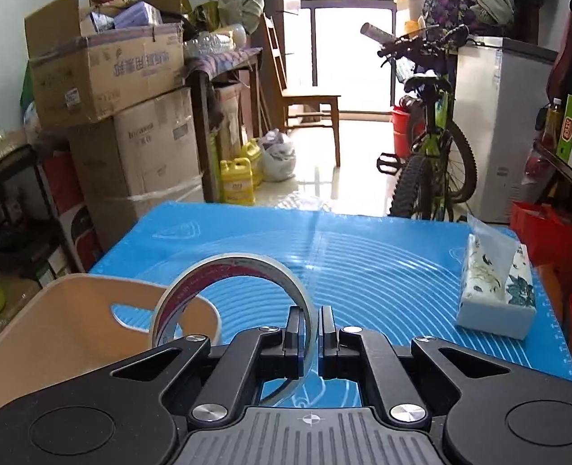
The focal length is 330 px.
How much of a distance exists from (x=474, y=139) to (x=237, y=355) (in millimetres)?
1631

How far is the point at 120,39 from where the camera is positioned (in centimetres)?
72.2

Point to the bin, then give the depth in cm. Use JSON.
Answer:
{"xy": [65, 322], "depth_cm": 28.0}

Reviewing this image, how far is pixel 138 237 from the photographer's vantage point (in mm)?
557

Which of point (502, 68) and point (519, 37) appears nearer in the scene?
point (502, 68)

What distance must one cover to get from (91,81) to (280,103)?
1.331 metres

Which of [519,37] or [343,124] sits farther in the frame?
[343,124]

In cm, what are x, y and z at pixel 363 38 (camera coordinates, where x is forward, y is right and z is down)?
(258.6, 66.0, -172.7)

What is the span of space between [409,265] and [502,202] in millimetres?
1110

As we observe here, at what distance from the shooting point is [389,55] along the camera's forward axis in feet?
3.539

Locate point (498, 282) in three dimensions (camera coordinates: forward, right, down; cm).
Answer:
(31.6, 23.4, 5.4)

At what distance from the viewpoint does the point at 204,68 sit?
105.2cm

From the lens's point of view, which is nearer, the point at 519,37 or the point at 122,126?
the point at 122,126

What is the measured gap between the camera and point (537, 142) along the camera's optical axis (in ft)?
3.043

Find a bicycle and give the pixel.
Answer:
[430, 156]

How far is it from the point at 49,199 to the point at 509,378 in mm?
1177

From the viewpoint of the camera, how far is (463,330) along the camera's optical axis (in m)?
0.332

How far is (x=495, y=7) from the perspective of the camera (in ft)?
3.824

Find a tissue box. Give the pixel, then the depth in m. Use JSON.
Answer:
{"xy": [497, 295], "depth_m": 0.302}

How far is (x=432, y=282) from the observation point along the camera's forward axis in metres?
0.408
